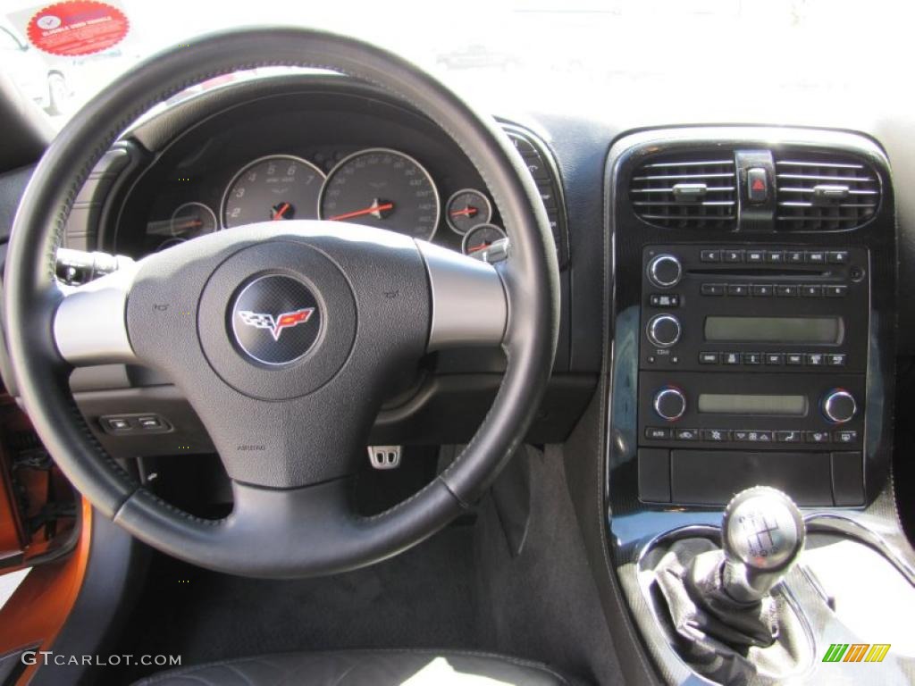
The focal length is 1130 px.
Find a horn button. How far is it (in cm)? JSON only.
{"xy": [276, 319], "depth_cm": 80.3}
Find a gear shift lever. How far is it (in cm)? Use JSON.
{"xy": [759, 541], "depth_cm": 79.6}
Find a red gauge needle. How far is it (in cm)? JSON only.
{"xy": [365, 212], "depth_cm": 104.9}
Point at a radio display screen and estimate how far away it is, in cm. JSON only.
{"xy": [775, 330], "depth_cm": 96.8}
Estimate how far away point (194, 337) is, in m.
0.811
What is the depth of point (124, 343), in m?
0.819
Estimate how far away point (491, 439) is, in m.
0.779
